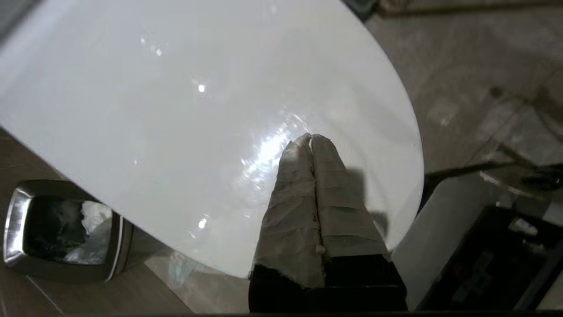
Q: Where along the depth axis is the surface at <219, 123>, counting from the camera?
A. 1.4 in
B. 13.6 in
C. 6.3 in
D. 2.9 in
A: B. 13.6 in
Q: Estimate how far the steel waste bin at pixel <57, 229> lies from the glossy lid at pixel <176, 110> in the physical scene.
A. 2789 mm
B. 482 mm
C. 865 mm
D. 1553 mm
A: B. 482 mm
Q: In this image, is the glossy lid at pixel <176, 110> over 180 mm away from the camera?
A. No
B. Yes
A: B. Yes
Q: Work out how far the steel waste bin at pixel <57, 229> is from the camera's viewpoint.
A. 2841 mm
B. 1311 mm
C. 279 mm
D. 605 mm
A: D. 605 mm
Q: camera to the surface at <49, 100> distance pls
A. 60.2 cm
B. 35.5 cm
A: B. 35.5 cm
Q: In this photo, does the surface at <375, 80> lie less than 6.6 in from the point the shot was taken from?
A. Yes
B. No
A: B. No
